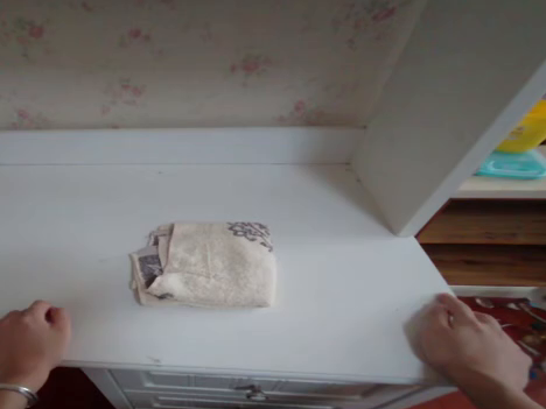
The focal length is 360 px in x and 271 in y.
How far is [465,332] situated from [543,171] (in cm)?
87.5

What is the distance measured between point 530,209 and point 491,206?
165mm

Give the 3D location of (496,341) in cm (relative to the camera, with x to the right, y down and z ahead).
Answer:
(23.1, 20.0, 45.6)

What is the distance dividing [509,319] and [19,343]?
1718 mm

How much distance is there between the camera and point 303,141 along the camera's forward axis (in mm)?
844

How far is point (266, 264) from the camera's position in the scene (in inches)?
20.25

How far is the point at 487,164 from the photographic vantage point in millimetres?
1112

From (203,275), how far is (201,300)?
0.046 m

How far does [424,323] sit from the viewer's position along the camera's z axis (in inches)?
18.91

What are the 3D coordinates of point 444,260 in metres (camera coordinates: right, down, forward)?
(0.628, 0.301, 1.639)

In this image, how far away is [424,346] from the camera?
45.2 centimetres

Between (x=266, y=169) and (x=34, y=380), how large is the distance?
2.192ft

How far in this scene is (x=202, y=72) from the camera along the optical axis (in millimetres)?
691

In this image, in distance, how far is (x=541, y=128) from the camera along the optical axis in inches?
45.19

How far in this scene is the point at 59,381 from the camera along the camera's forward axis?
2.605 feet

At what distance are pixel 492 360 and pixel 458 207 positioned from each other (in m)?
0.886

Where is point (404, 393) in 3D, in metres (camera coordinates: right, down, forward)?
(0.173, 0.336, 0.513)

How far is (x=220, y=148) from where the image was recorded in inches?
31.39
